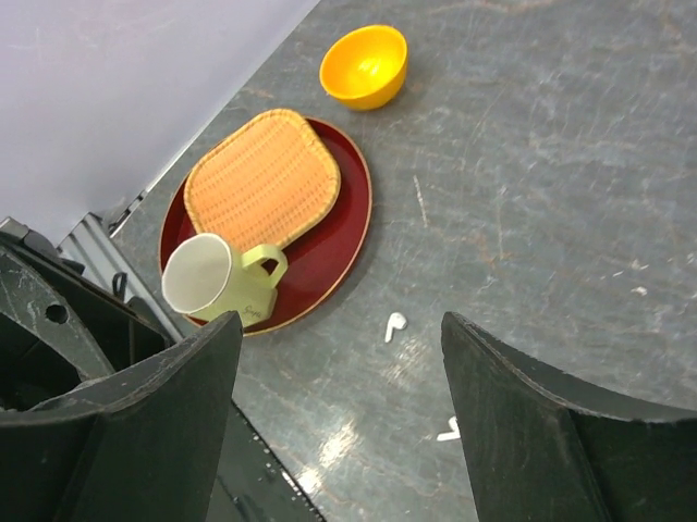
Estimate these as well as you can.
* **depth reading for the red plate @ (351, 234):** 49.8 centimeters
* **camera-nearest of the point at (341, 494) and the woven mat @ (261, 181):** The point at (341, 494)
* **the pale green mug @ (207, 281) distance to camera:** 42.1 centimeters
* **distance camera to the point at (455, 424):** 38.4 centimeters
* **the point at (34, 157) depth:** 59.4 centimeters
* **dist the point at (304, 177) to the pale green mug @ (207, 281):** 18.8 centimeters
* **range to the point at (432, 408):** 40.4 centimeters
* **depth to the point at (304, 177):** 53.4 centimeters
